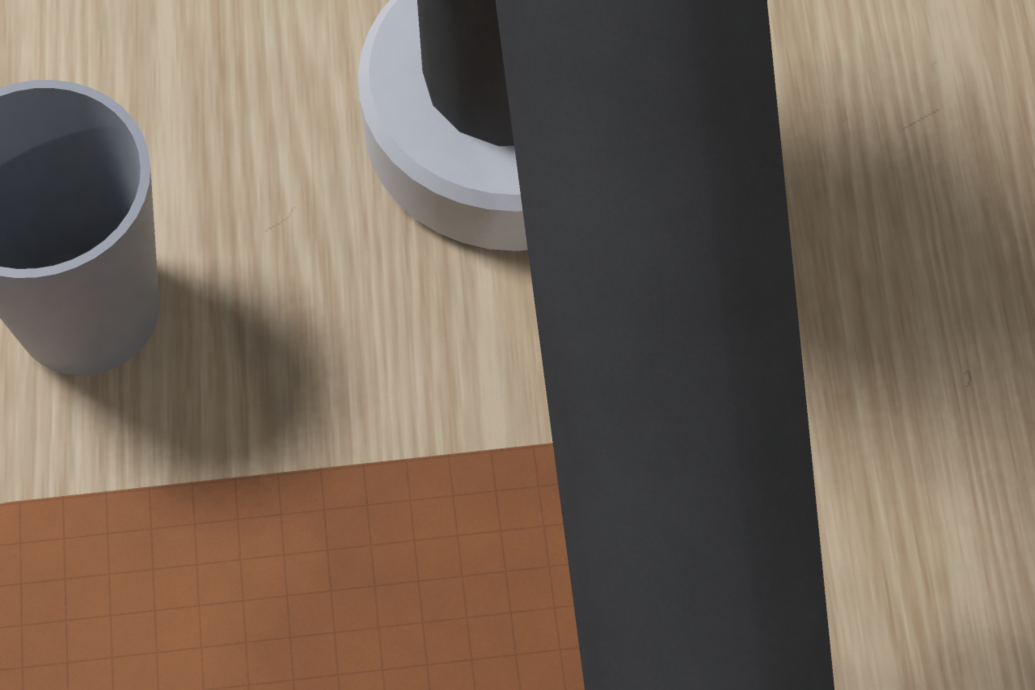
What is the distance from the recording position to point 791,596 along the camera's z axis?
515 mm

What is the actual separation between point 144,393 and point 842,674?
246 millimetres

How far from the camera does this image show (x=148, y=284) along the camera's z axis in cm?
69.8

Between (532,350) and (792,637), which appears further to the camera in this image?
(532,350)

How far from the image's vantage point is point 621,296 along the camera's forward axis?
49.1 centimetres

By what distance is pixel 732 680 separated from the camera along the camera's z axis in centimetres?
51.3

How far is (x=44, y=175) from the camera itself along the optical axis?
2.312 ft

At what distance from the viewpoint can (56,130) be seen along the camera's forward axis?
68.7 cm

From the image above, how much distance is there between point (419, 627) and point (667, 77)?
0.262m

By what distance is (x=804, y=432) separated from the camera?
517 mm

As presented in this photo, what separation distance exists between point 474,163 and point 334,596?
150mm

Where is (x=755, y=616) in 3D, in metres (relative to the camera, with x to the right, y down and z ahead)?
(0.056, 0.064, 0.510)

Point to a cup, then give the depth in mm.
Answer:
(65, 213), 723 mm

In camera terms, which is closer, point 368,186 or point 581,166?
point 581,166

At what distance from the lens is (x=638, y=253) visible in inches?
19.17

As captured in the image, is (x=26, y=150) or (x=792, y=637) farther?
(x=26, y=150)

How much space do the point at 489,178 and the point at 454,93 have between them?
3.1 cm

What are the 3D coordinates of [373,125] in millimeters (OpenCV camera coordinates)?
(-48, -74, 729)
